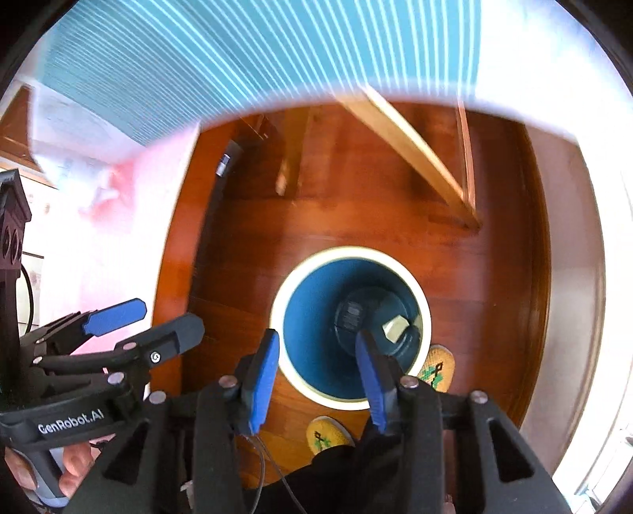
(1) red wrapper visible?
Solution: No.
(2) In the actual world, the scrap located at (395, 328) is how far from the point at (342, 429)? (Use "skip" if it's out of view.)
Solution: 12.3 inches.
